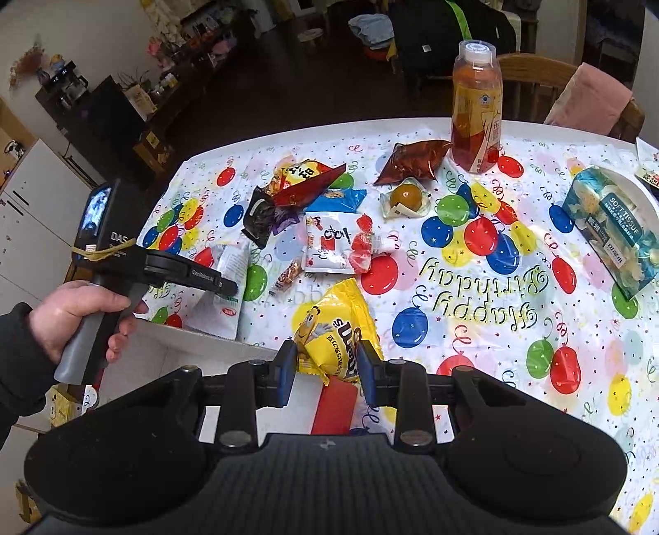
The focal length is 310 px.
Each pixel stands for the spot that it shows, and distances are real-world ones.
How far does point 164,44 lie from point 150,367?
3.40m

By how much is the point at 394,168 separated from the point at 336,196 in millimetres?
94

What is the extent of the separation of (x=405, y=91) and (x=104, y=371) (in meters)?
2.08

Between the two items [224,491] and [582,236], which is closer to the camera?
[224,491]

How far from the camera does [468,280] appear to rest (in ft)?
1.06

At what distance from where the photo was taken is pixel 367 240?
34.9 cm

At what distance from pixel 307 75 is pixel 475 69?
239.5 centimetres

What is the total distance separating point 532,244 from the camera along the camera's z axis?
304 mm

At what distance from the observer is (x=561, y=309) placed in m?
0.27

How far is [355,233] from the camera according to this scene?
1.132 feet

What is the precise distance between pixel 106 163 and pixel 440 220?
246.9 centimetres

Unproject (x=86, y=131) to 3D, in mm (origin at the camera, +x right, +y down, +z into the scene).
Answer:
(-1695, -1013, 1506)

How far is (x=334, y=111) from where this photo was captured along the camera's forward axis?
5.807 ft

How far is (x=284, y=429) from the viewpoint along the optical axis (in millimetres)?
304

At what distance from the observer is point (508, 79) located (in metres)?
0.54

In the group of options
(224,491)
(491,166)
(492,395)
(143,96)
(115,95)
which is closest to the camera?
(224,491)

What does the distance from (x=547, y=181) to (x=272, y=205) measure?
40.1cm

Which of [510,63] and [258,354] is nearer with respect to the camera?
[258,354]

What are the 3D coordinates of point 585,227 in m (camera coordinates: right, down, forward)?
(0.329, -0.060, 0.285)

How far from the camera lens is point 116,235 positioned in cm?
20.6

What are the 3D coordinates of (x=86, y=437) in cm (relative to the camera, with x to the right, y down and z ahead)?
(-5.2, 3.5, 4.4)

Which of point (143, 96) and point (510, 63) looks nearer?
point (510, 63)

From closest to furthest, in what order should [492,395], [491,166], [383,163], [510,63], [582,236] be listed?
1. [492,395]
2. [582,236]
3. [491,166]
4. [383,163]
5. [510,63]
